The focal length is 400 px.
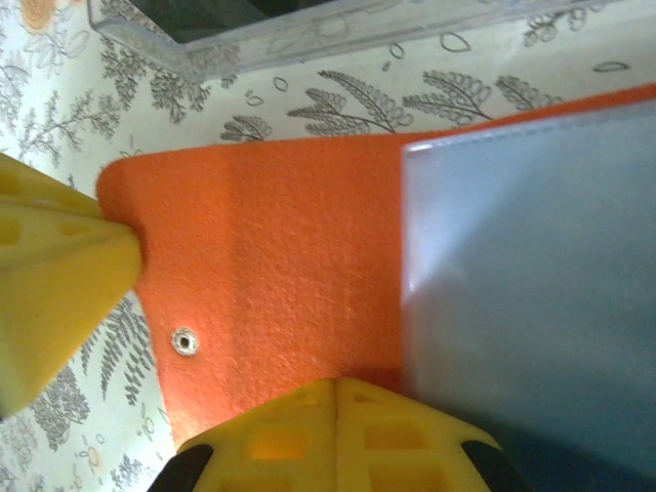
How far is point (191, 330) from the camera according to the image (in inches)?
4.24

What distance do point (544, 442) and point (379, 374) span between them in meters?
0.034

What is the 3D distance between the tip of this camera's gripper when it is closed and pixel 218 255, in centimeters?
4.5

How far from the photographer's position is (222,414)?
108mm

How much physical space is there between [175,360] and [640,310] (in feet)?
0.353

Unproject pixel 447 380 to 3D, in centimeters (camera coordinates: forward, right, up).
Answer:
(8.0, 2.3, -2.7)

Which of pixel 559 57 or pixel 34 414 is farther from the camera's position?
pixel 34 414

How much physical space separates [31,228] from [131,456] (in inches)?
5.27

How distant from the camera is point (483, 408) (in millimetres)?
76

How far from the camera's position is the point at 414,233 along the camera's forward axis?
82 millimetres

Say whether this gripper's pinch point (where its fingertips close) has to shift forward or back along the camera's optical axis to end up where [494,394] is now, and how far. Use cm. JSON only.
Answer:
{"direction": "back", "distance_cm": 1.9}

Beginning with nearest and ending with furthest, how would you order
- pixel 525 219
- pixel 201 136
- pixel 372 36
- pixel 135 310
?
pixel 525 219 → pixel 372 36 → pixel 201 136 → pixel 135 310

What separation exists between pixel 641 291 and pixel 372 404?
4.8 centimetres

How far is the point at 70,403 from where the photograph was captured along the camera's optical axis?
0.652 feet

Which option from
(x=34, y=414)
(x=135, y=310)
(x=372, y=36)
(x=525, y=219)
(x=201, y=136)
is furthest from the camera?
(x=34, y=414)

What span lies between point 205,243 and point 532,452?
0.273 feet

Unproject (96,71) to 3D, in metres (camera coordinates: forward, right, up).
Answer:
(0.163, -0.097, 0.072)

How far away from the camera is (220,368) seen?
0.348 ft

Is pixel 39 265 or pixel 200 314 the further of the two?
pixel 200 314

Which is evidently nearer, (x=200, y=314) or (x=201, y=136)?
(x=200, y=314)

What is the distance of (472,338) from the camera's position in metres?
0.076

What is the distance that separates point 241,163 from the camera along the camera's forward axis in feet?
0.309

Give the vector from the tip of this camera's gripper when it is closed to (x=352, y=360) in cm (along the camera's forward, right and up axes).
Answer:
(-0.2, 0.4, 0.9)

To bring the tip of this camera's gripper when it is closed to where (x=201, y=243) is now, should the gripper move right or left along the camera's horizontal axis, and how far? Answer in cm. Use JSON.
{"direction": "left", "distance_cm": 3.4}

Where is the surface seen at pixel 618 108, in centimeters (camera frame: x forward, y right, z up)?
(6.3, 4.5, 2.2)

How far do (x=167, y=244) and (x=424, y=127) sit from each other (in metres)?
0.069

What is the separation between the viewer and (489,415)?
0.076m
